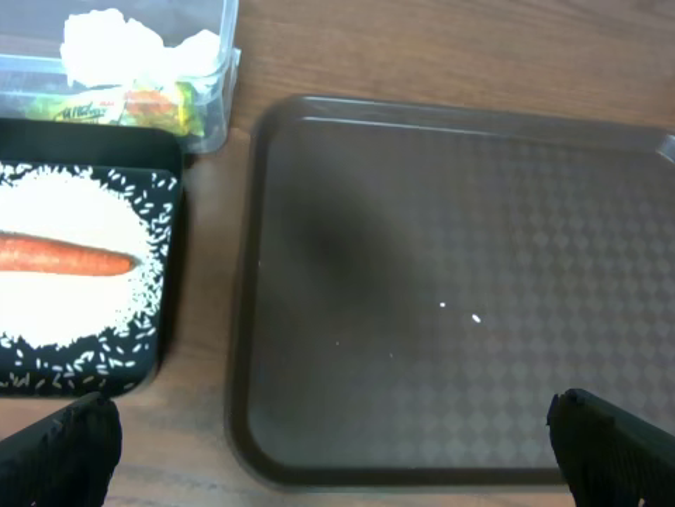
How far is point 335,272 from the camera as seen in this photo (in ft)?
1.125

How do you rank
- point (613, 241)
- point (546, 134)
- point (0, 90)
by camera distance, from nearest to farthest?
point (0, 90), point (613, 241), point (546, 134)

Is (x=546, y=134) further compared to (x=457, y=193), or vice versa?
(x=546, y=134)

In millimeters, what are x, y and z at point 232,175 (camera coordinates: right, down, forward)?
(-84, -63, 367)

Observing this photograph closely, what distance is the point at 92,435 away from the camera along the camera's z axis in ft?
0.288

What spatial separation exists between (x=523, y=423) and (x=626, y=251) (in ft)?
0.575

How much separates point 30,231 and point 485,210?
0.350 m

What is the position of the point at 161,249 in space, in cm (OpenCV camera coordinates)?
(-12.9, -0.3, 33.1)

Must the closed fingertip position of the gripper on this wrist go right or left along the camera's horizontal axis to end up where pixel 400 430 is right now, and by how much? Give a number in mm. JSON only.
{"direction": "right", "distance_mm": 44}

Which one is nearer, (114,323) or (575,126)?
(114,323)

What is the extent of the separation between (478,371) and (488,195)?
0.148m

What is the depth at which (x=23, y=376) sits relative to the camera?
0.945ft

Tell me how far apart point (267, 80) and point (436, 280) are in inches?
9.09

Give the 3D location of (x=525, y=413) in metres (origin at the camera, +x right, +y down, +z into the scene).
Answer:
(0.131, 0.111, 0.318)

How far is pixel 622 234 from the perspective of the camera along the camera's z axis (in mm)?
386

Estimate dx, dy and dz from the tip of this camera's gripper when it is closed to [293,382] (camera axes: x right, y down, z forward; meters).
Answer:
(-0.028, 0.053, 0.213)

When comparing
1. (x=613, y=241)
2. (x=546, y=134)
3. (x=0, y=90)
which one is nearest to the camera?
(x=0, y=90)

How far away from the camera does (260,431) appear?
29.4 centimetres

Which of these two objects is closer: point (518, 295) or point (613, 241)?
point (518, 295)

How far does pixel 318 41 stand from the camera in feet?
1.423

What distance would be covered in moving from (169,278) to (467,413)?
0.228 m

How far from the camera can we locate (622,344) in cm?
34.7

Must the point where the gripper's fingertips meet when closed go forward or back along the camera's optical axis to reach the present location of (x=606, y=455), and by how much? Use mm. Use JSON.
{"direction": "back", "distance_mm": 17}

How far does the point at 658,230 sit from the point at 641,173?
5.7 centimetres

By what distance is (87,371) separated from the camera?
0.965 feet

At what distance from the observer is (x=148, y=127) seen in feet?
1.104

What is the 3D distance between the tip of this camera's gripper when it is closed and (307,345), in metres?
0.226
